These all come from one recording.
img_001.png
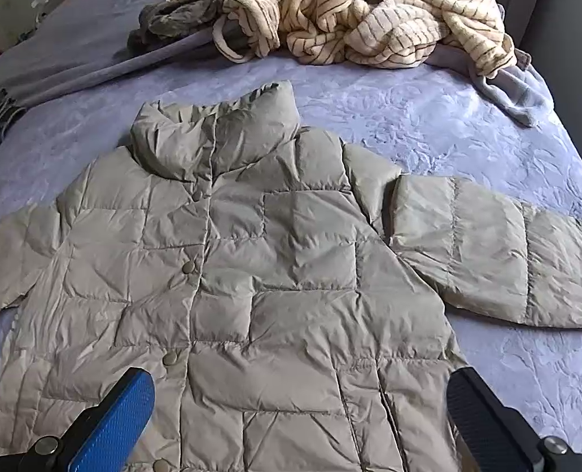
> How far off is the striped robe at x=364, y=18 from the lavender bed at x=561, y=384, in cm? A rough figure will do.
Best guess: 55cm.
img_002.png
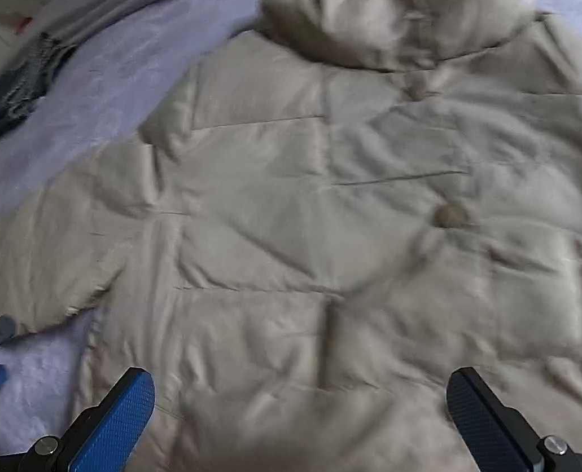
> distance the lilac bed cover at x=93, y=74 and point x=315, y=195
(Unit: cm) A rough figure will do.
Roughly 39cm in a straight line.
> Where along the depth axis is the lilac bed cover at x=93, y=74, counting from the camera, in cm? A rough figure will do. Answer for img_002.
Somewhere near 39cm.
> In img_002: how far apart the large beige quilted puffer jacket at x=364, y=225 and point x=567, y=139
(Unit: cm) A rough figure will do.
My estimate is 14cm.
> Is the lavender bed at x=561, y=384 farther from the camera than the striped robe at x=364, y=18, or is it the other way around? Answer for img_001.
I'd go with the striped robe.
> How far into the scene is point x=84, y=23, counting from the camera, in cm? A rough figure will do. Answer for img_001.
Somewhere near 74cm.
